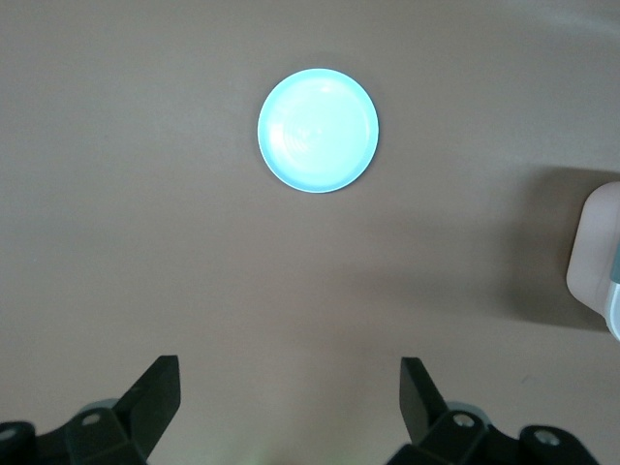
the spot at pixel (x=164, y=362) z distance from camera: 15cm
the spot at pixel (x=77, y=118) z-depth: 61cm
line length the spot at pixel (x=191, y=361) to the spot at pixel (x=164, y=362): 58cm
the spot at pixel (x=52, y=435) vs the spot at pixel (x=191, y=361) closest: the spot at pixel (x=52, y=435)
depth to the spot at pixel (x=469, y=356): 64cm
